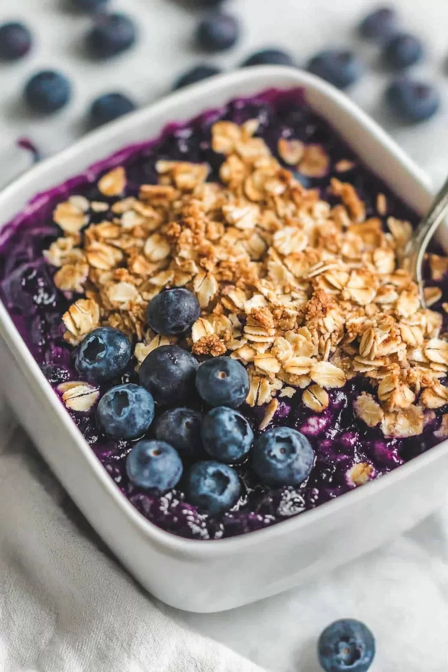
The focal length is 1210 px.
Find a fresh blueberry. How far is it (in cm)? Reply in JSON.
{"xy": [283, 457], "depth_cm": 31.3}
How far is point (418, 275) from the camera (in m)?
0.363
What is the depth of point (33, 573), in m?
0.353
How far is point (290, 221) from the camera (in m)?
0.365
